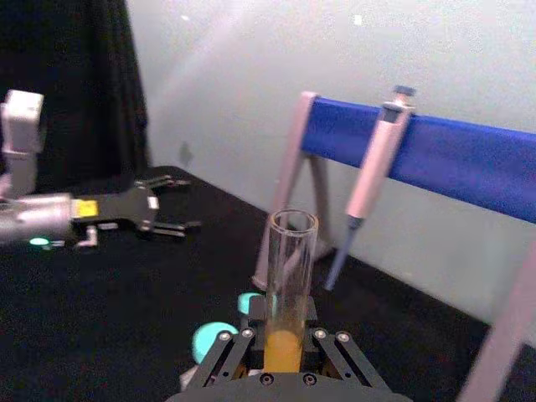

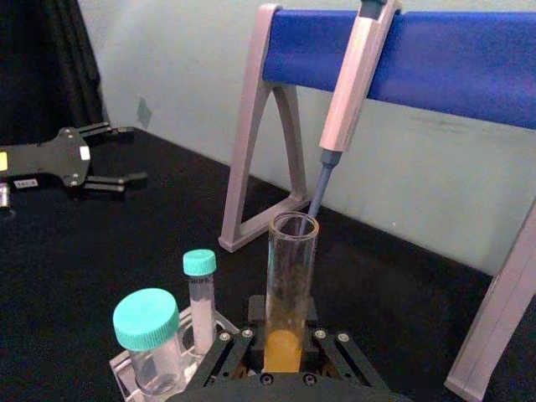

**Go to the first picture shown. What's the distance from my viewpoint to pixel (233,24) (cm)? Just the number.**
62.3

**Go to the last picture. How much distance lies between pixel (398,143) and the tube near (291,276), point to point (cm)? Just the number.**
33.8

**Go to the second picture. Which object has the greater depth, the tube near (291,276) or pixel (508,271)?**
pixel (508,271)

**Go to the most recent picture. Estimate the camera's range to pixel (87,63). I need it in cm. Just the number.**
83.0

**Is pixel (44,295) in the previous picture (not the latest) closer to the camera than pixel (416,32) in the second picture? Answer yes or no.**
no

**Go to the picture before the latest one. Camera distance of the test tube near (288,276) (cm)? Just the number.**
11.8

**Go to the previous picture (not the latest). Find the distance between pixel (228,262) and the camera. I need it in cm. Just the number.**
53.3

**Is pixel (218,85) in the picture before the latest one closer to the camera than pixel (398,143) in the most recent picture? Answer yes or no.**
no

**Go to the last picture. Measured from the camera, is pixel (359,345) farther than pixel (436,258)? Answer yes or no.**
no

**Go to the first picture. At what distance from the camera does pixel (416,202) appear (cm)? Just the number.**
46.2

